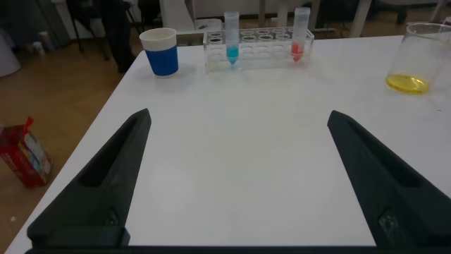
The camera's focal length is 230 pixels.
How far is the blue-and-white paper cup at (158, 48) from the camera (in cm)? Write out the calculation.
Real size ≈ 10.5 cm
Edges: (157, 28), (160, 76)
Apparent size = √((160 - 157)² + (76 - 28)²) = 48 px
Depth = focal length × real size / apparent size = 230 × 10.5 / 48 = 50.3 cm
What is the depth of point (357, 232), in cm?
24.2
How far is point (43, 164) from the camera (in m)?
1.173
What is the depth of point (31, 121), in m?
1.041
